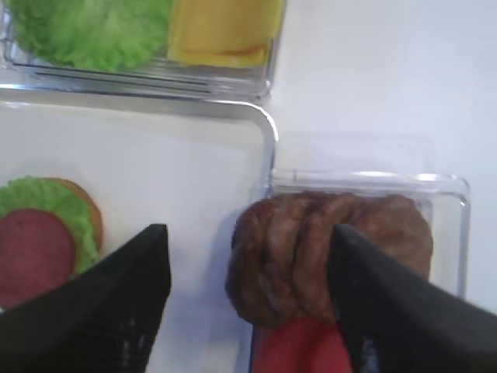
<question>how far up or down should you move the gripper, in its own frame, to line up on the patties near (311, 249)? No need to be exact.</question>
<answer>Go 6 centimetres down.</answer>
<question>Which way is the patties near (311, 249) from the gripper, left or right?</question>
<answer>I'd say right.</answer>
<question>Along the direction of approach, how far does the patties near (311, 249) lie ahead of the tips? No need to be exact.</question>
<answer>I'd say 9 centimetres.</answer>
